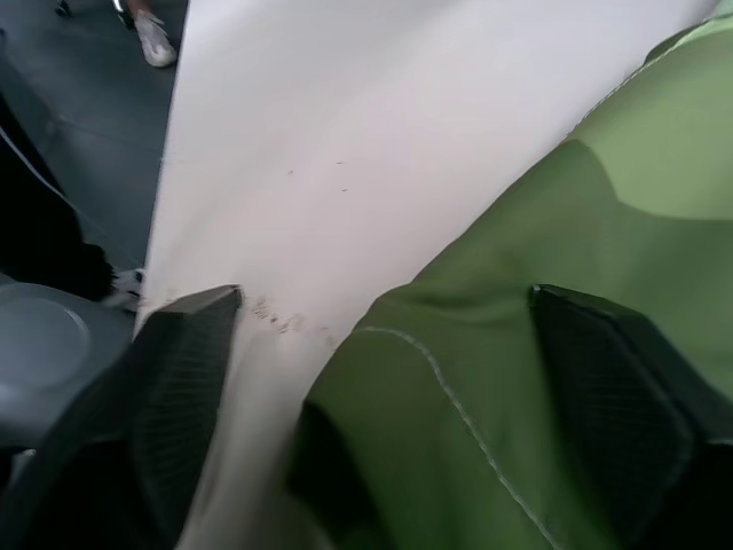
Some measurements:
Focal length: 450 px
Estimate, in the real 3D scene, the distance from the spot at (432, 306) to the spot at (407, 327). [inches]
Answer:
Around 0.3 inches
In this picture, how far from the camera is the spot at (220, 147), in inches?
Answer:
Around 5.9 inches
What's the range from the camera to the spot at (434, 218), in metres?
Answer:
Around 0.124 metres
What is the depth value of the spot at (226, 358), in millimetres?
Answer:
Around 92 millimetres
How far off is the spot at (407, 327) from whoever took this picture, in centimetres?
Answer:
Around 8.7 centimetres
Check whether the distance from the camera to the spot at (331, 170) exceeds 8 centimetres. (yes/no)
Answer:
Yes
